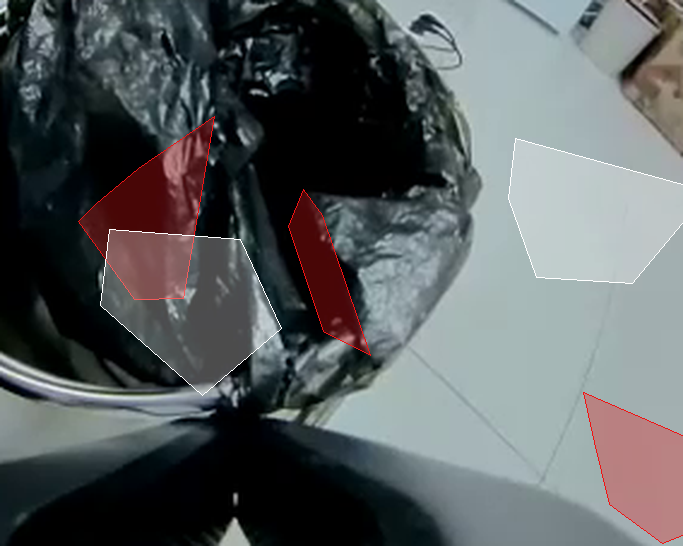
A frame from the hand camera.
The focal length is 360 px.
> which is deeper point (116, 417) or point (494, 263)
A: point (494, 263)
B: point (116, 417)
A
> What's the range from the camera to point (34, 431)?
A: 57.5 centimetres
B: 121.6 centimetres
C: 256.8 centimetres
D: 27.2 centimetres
D
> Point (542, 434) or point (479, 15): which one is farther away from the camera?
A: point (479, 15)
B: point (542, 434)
A
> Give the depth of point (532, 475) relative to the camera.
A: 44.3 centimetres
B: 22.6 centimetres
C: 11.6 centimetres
A
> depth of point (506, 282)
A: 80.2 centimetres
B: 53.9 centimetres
B
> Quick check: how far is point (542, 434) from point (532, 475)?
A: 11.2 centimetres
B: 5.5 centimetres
B
